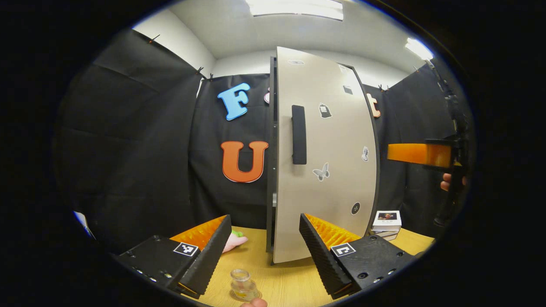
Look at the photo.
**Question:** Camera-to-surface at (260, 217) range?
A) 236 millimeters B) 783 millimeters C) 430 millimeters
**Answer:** B) 783 millimeters

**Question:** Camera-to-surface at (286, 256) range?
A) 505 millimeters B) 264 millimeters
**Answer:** B) 264 millimeters

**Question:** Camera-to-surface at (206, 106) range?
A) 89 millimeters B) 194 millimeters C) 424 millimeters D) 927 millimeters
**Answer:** D) 927 millimeters

